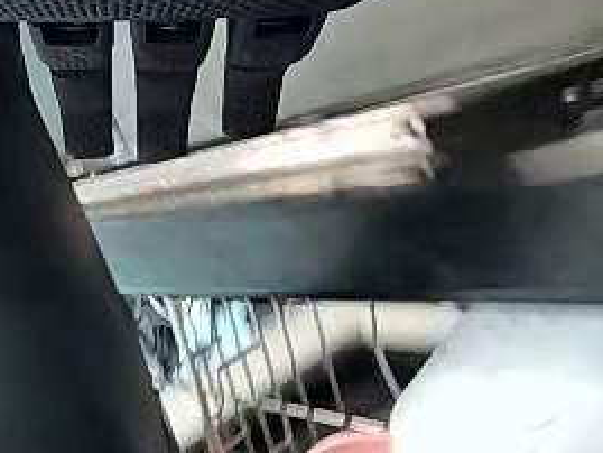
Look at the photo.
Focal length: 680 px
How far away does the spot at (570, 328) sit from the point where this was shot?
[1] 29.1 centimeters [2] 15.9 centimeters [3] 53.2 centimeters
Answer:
2
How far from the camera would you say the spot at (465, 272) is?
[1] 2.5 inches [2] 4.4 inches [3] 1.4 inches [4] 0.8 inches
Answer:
2
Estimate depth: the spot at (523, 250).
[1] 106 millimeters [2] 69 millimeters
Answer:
1
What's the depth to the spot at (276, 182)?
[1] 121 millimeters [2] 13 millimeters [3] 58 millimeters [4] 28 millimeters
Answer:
1
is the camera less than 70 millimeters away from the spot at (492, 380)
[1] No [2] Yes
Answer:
1
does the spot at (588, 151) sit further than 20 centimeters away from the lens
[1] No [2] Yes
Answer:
1
